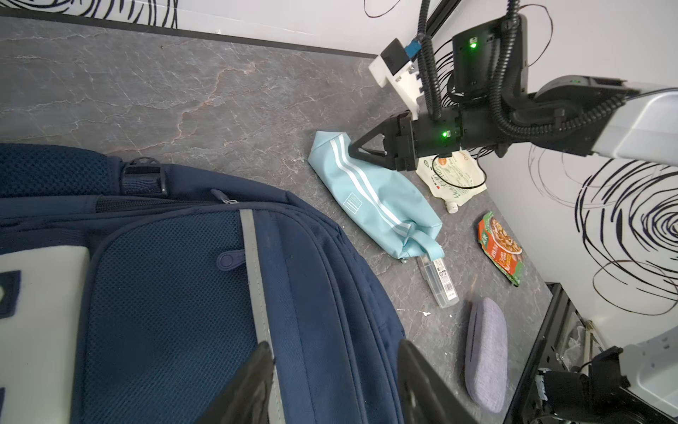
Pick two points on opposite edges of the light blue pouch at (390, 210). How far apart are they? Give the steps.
Actual size ≈ 27.2 cm
Edge pixels: (315, 137), (440, 258)
Size in pixels = √((440 − 315)² + (258 − 137)²) = 174 px
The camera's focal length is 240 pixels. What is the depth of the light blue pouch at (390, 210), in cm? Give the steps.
Distance from the camera = focal length × actual size / size in pixels = 240 × 27.2 / 174 = 37.5 cm
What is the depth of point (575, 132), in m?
0.227
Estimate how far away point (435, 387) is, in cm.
6.7
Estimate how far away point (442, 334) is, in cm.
37.4
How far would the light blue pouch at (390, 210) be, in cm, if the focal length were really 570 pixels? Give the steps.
Distance from the camera = focal length × actual size / size in pixels = 570 × 27.2 / 174 = 89.1 cm
